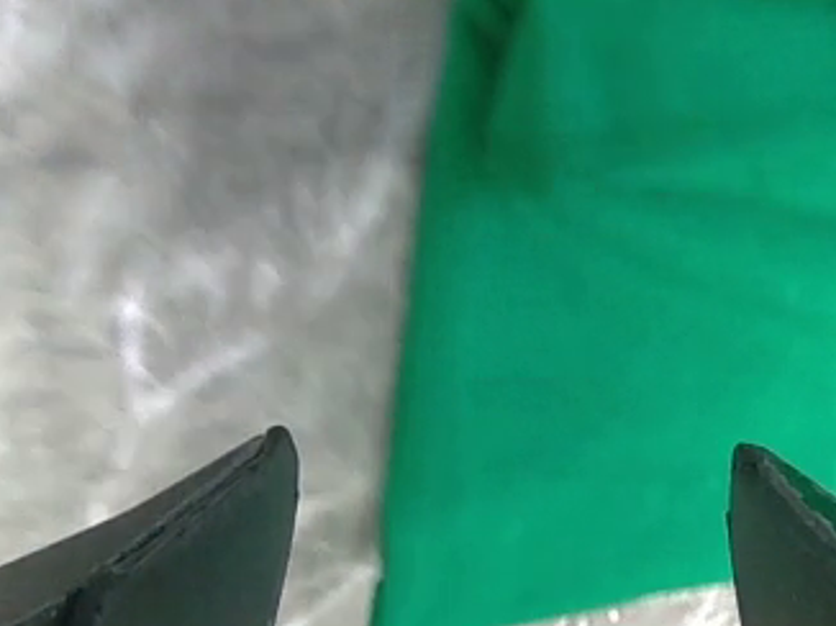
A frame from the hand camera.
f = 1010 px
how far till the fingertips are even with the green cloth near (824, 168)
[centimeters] ~9.1 centimeters.
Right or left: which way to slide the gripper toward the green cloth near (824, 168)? Right.
